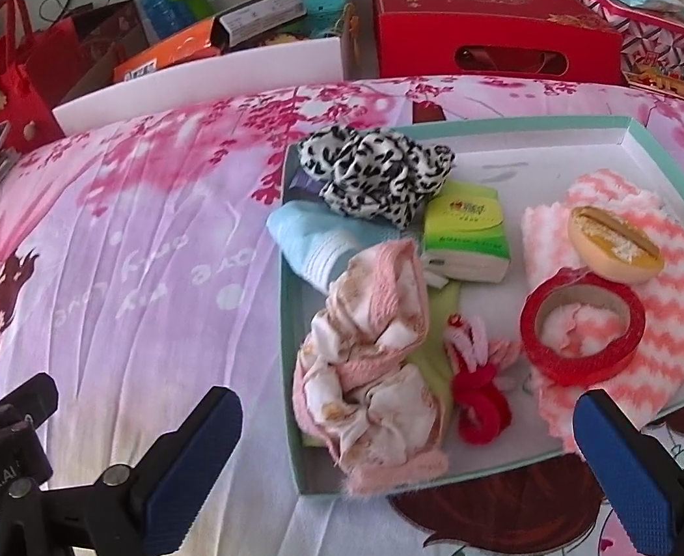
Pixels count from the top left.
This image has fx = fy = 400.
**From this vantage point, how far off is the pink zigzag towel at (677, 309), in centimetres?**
14.8 centimetres

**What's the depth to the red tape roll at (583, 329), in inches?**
6.3 inches

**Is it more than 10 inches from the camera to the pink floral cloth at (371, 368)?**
nope

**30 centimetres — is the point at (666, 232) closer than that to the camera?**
yep

